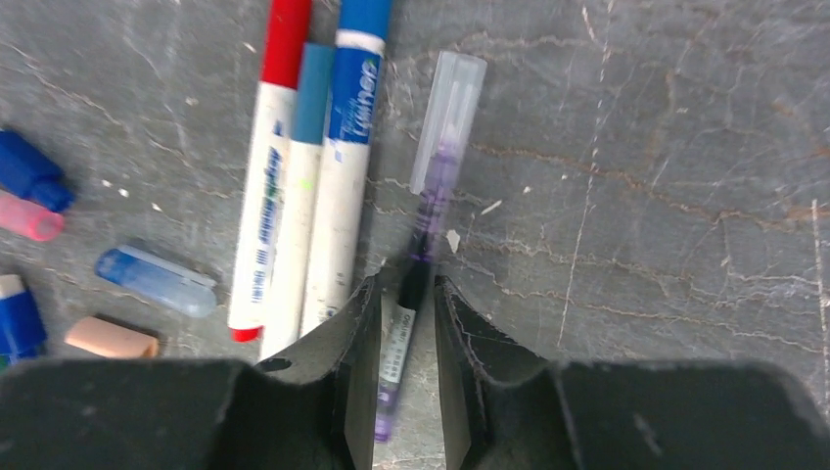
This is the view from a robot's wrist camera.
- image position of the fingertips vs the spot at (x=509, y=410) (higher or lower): Higher
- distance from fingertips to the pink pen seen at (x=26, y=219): 14 cm
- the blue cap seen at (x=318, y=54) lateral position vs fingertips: Left by 3 cm
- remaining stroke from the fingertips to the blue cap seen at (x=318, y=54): 4 cm
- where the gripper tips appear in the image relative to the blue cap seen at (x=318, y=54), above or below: Below
